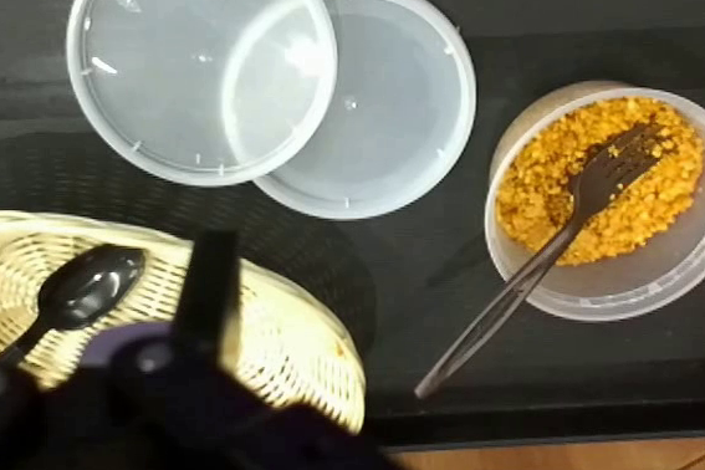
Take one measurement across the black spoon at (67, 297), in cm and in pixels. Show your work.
Actual size ~ 3.1 cm
Endpoints: (52, 274), (87, 326)
Size in pixels = sqrt((87 - 52)**2 + (326 - 274)**2) = 63 px
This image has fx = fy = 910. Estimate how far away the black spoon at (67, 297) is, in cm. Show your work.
Depth = focal length * actual size / size in pixels = 910 * 3.1 / 63 = 44.8 cm
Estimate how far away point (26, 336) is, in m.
0.45
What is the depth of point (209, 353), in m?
0.12
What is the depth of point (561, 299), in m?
0.44
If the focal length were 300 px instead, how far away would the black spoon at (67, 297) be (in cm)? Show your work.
Depth = focal length * actual size / size in pixels = 300 * 3.1 / 63 = 14.8 cm
